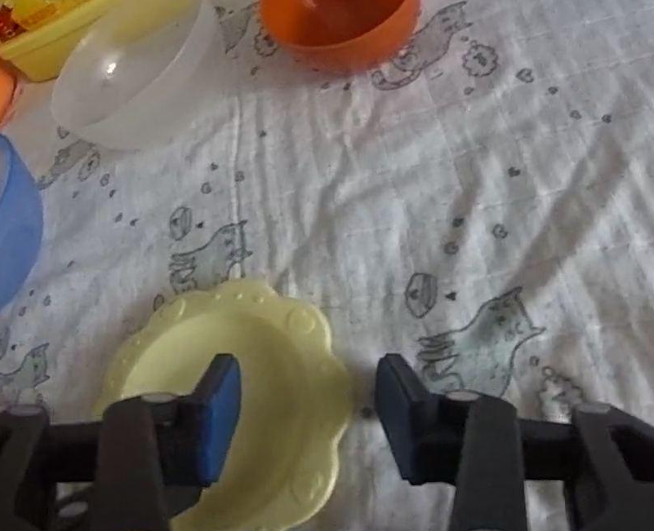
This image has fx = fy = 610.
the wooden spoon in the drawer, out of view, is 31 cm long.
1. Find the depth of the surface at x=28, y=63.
It's roughly 34.4 centimetres from the lens.
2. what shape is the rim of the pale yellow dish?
it's roughly round with a wavy, scalloped edge.
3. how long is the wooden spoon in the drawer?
the wooden spoon is 31 cm long.
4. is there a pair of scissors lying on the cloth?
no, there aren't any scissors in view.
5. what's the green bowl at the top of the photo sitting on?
the bowl at the top is actually orange, and it's sitting on the white patterned cloth.
